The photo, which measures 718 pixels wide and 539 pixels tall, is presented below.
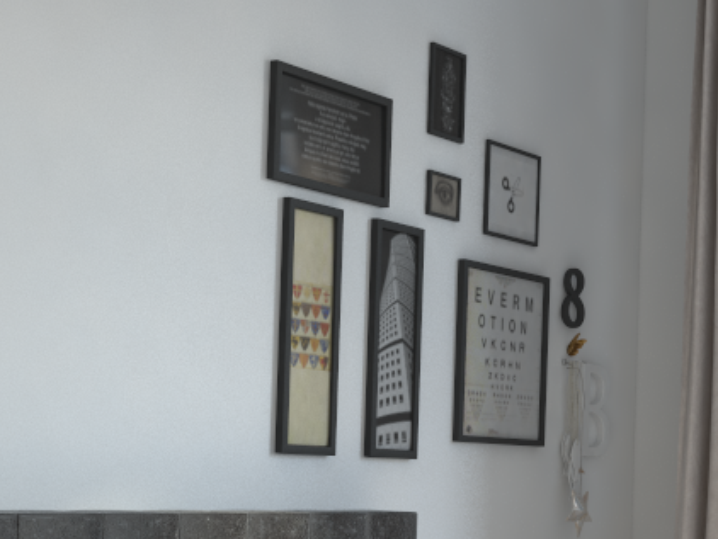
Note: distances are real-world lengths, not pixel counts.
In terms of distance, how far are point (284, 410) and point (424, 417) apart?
482 mm

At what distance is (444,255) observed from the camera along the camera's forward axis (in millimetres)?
3412

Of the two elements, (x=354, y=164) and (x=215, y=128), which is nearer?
(x=215, y=128)

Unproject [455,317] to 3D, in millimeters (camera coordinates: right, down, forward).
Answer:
(218, 109, 3430)

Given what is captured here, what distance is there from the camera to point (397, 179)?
10.8 ft

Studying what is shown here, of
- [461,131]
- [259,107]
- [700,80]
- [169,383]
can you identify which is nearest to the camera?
[169,383]

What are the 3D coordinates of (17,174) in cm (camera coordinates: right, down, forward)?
(-56, -15, 250)

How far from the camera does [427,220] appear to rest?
337 cm

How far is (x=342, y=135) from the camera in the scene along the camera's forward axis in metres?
3.14

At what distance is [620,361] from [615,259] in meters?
0.27

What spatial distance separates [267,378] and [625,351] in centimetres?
141

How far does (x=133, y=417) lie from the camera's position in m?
2.65

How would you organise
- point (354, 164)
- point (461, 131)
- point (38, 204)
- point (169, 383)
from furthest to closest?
point (461, 131)
point (354, 164)
point (169, 383)
point (38, 204)

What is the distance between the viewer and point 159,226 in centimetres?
274

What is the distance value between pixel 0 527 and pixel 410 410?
1.23 meters

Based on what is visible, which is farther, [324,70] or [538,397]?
[538,397]

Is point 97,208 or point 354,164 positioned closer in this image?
point 97,208

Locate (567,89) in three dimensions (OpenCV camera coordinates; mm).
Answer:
(523, -447, 3859)

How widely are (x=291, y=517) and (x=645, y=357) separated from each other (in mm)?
1631

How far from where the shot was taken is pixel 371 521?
2.90 metres

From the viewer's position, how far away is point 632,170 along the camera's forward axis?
4.10m

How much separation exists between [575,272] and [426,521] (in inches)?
33.3

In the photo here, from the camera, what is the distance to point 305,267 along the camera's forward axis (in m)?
3.02
